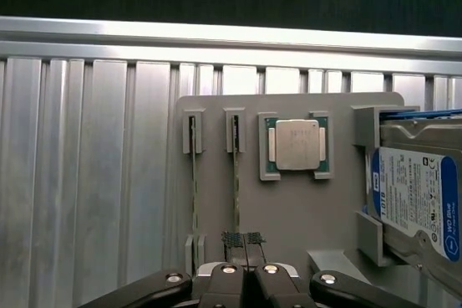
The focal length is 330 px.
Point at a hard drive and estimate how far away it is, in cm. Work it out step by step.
Position in the image: (432, 166)
Edges: (431, 119), (431, 276)
Apparent span = 276 - 119 = 157 px
Physical span: about 9.7 cm
Distance = focal length * physical span / apparent span = 330 * 9.7 / 157 = 20.4 cm
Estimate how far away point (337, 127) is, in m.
0.297
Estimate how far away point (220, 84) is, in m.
0.307
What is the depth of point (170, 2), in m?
1.148
